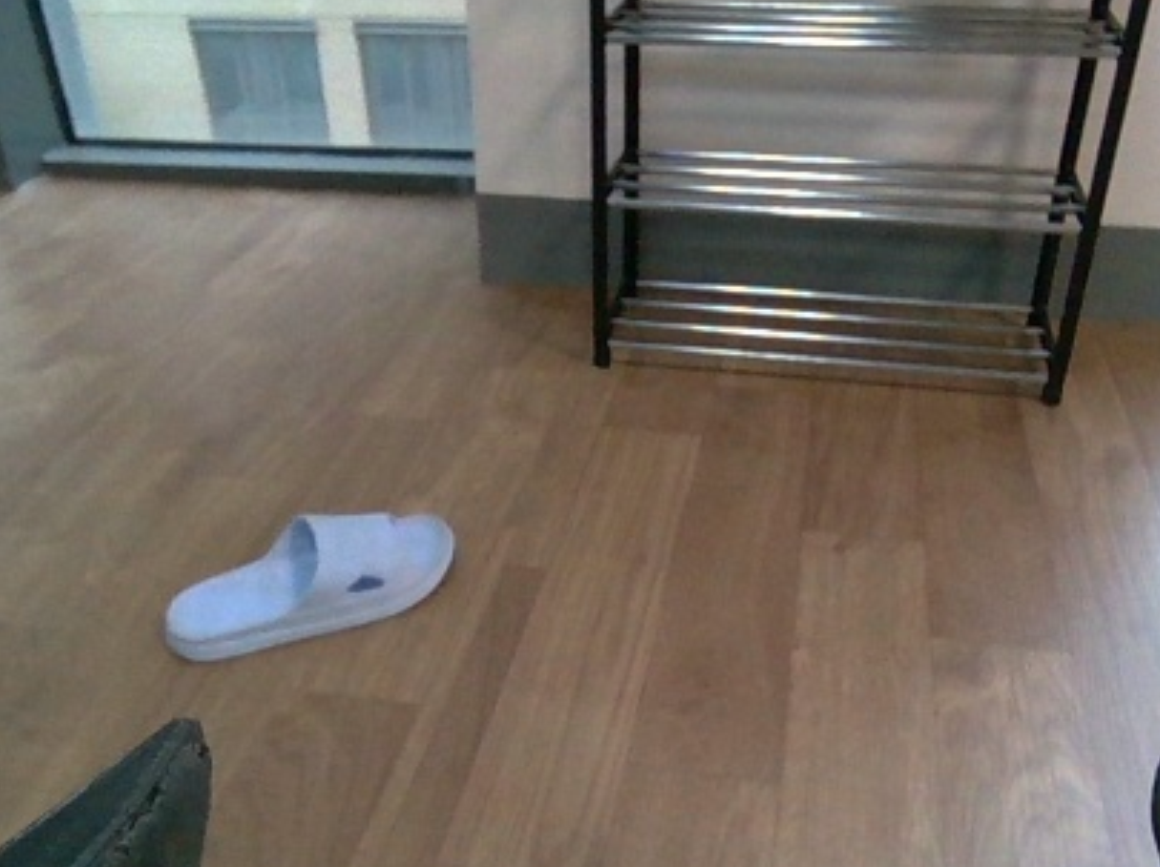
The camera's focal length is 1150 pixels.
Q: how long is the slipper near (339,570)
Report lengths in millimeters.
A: Approximately 236mm.
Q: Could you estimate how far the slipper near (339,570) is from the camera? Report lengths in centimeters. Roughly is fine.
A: 91cm.
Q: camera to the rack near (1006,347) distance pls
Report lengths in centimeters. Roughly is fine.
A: Maybe 134cm.
